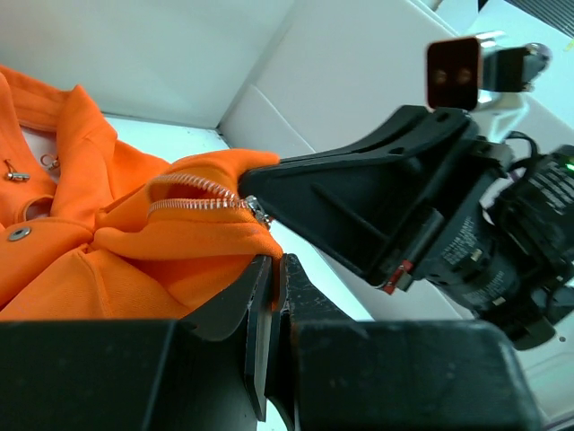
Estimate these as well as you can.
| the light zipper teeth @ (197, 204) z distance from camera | 149 millimetres |
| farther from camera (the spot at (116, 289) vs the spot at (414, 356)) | the spot at (116, 289) |
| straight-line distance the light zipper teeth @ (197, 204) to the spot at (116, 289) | 50 millimetres |
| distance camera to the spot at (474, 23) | 1718 millimetres |
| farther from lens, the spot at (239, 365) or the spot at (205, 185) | the spot at (205, 185) |
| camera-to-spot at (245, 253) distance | 143 millimetres |
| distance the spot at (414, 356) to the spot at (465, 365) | 4 millimetres |
